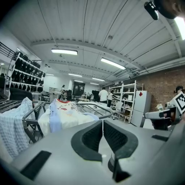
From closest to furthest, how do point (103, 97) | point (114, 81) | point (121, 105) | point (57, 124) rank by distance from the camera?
1. point (57, 124)
2. point (121, 105)
3. point (103, 97)
4. point (114, 81)

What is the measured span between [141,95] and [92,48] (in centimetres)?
267.8

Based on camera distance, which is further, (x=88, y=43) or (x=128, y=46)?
(x=88, y=43)

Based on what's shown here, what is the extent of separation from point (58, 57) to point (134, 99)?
488.7 centimetres

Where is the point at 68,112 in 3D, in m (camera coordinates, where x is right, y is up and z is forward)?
(-0.190, -0.154, 0.404)

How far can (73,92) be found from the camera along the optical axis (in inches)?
194.98

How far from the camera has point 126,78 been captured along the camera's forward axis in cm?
350.0

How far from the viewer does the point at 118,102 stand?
9.106ft

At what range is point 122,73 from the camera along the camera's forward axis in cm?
299.7

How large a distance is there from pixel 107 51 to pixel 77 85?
3835 millimetres

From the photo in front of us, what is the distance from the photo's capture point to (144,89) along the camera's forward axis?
2.01 metres

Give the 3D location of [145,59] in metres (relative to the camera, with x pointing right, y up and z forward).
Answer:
(2.205, 1.480, 1.456)

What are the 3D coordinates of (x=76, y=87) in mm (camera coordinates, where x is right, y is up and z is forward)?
(-1470, 443, 4969)

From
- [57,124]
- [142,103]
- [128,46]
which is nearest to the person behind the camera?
[57,124]

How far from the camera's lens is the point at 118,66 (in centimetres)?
215.7

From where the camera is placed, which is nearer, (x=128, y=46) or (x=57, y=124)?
(x=57, y=124)

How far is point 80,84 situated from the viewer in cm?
502.0

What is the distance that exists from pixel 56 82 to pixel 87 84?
9.296 ft

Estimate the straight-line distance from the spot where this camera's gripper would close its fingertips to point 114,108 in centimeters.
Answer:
272.2

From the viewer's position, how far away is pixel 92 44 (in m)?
1.70

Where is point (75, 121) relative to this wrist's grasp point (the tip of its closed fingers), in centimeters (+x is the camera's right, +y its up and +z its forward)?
(-12.9, -11.1, 18.3)

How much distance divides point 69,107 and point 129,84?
9.495 feet

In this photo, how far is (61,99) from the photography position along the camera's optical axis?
4640 millimetres

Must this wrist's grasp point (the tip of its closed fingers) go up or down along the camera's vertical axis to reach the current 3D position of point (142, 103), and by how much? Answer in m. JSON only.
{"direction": "down", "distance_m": 0.368}

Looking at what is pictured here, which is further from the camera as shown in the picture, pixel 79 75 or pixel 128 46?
pixel 79 75

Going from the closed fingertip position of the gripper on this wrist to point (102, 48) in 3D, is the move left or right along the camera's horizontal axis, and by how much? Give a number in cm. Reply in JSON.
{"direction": "right", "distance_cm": 27.9}

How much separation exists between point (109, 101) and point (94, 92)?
1.96 meters
